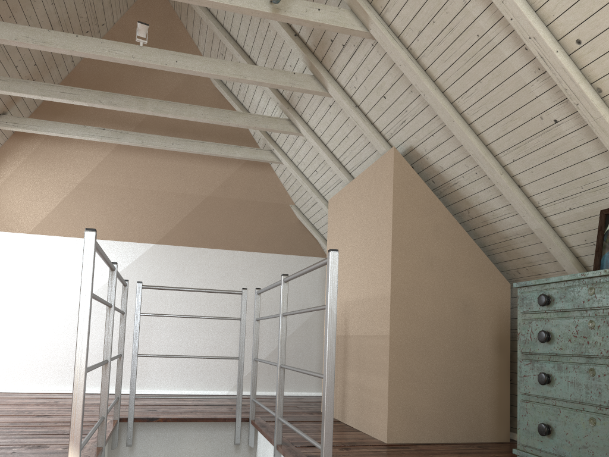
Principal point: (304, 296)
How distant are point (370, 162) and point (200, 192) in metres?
1.76

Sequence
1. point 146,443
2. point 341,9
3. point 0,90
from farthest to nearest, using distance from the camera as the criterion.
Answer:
point 146,443, point 0,90, point 341,9

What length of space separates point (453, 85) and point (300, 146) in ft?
5.40

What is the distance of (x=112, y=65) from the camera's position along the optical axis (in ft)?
12.4

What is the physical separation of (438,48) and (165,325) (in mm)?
3226

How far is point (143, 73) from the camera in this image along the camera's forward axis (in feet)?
12.6

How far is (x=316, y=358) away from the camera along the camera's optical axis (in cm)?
487

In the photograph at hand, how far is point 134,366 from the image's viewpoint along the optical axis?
316 cm

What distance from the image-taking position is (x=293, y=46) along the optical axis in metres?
2.84

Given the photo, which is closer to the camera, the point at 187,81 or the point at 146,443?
the point at 146,443

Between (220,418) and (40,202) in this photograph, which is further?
(40,202)

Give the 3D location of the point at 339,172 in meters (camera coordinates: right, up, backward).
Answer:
(0.23, 0.82, -3.49)

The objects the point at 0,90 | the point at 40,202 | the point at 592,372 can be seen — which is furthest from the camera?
the point at 40,202

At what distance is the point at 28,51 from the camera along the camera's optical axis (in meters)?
3.22

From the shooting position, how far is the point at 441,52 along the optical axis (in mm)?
2157

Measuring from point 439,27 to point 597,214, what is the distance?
1.00m

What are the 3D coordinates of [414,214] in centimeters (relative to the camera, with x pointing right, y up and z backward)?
(58, 43, -277)

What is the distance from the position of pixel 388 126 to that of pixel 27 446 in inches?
91.6

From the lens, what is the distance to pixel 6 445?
2.26m

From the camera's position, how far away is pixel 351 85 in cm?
277

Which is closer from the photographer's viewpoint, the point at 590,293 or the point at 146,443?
the point at 590,293

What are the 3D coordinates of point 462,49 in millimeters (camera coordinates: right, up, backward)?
(626, 977, -2066)

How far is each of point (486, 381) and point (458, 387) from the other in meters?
0.17
